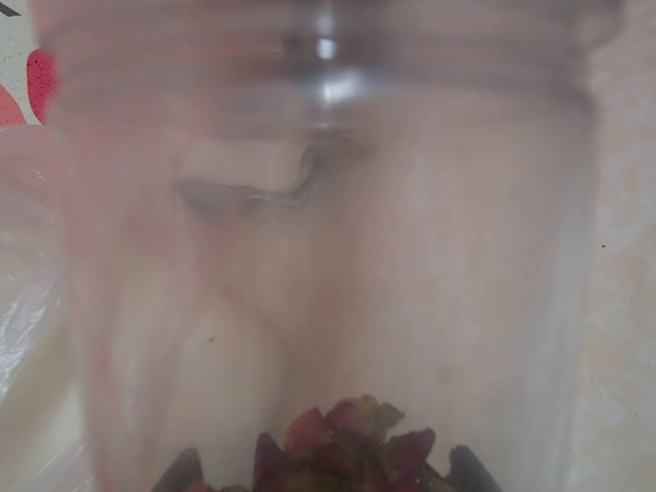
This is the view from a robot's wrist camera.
> distance from the point at x=384, y=479 to the point at x=10, y=405 (centimetres)?
15.4
> distance from the point at x=623, y=477 to the point at x=638, y=216 (centimetres)?
15.2
> distance from the point at x=635, y=43 to the point at x=631, y=10 (centimetres)?
3.7
